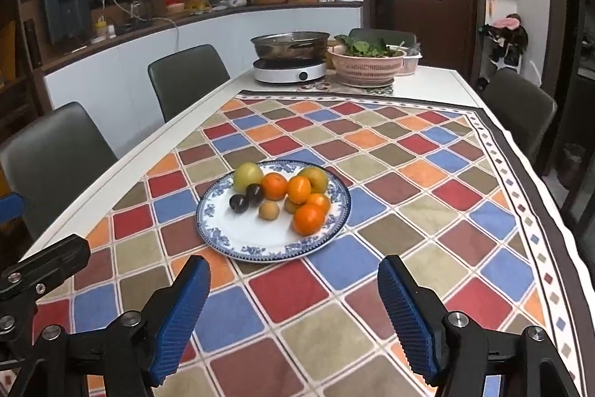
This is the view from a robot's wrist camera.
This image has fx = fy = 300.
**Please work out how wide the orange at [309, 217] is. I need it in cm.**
about 3.6 cm

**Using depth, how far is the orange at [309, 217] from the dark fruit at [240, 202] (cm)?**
about 10.8 cm

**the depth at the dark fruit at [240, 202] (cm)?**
about 41.1 cm

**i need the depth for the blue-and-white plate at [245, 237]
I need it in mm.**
about 376 mm

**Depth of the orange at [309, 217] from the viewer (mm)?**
about 359 mm

